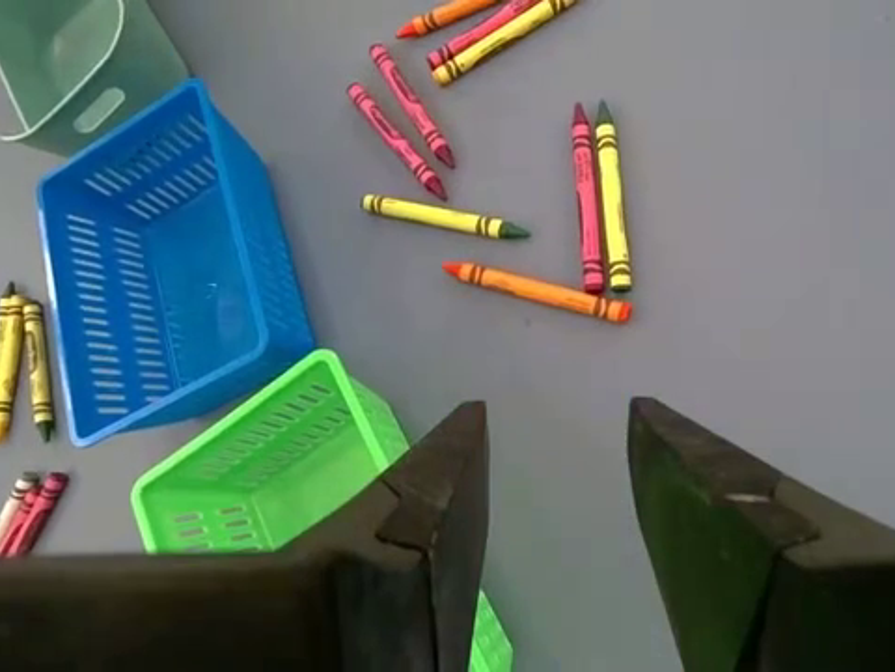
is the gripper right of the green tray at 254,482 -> yep
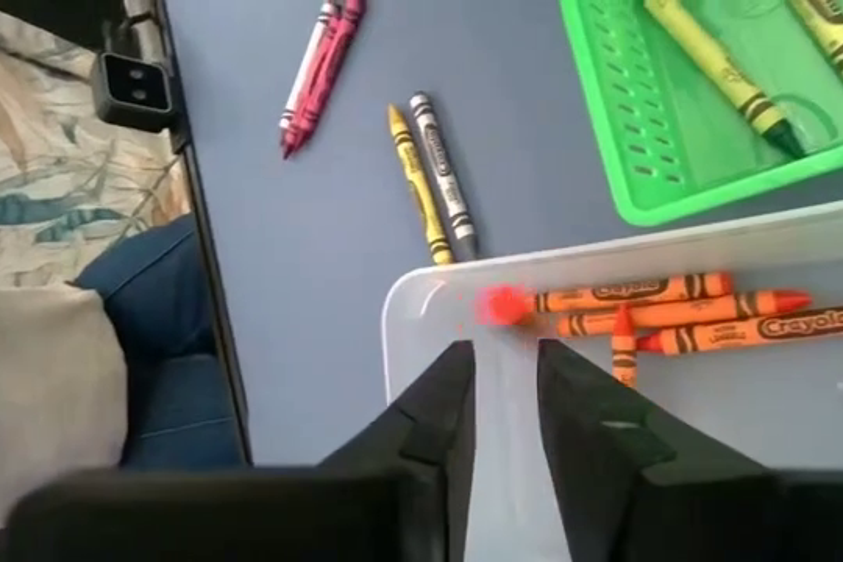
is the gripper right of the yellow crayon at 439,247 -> yep
